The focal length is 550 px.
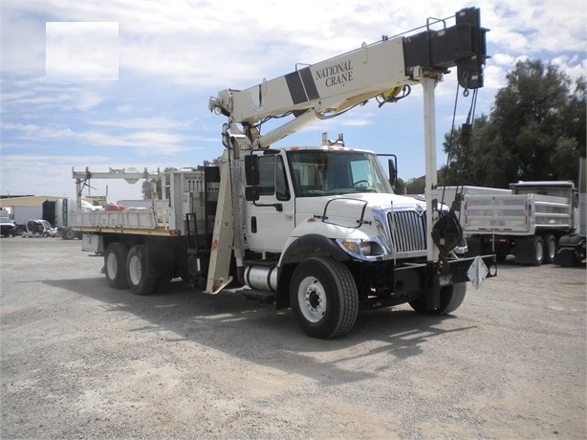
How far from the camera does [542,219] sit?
686 inches

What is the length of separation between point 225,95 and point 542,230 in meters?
12.3

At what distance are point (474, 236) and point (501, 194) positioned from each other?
7.06 ft

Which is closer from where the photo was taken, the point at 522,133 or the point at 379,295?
the point at 379,295

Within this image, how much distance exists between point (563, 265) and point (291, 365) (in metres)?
13.7

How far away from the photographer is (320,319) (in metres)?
7.20

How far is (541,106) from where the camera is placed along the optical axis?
35.7 meters

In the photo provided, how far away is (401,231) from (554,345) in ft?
7.82

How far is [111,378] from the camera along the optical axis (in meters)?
5.76

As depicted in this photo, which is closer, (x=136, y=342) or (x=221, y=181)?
(x=136, y=342)

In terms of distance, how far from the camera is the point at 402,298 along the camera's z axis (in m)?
7.64

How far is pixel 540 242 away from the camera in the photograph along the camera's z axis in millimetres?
17250

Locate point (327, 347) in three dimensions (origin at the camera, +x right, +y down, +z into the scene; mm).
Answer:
(426, 1601, 6867)

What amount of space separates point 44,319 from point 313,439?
6.35 metres

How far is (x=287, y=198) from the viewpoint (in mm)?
8414

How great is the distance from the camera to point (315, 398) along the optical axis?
5070mm

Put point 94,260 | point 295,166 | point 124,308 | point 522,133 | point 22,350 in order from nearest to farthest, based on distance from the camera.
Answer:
point 22,350 → point 295,166 → point 124,308 → point 94,260 → point 522,133

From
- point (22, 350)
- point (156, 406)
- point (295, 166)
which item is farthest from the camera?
point (295, 166)

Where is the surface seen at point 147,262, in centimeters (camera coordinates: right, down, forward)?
(-299, 87, 1121)

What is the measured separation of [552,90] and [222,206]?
32241mm

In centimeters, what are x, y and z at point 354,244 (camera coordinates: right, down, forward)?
(76, 31, 690)

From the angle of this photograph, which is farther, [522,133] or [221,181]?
[522,133]

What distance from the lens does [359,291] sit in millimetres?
7383
